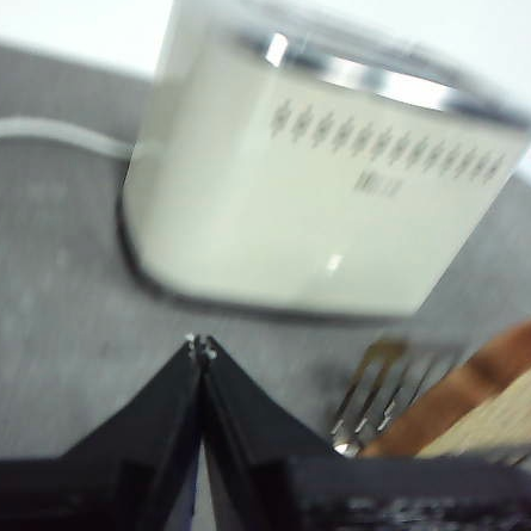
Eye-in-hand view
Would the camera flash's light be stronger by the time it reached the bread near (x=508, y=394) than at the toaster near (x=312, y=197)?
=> yes
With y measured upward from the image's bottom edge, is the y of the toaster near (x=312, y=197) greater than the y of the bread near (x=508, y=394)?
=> yes
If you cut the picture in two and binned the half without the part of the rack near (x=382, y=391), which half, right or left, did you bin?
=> left
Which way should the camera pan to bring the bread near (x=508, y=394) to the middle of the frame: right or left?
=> right
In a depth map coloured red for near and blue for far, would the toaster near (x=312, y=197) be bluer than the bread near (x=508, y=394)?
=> yes
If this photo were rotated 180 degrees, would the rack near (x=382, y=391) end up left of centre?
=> yes
